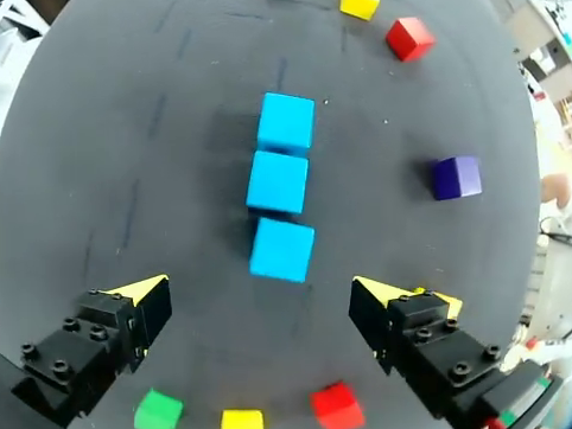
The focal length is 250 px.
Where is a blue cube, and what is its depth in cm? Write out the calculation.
Position in the image: (284, 245)
Endpoints: (254, 245), (310, 256)
Apparent span = √((310 - 254)² + (256 - 245)²) = 57 px
True span ≈ 3.1 cm
Depth = focal length × true span / apparent span = 250 × 3.1 / 57 = 13.6 cm
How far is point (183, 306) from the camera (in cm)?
15.1
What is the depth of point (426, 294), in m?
0.069
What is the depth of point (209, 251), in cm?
15.7
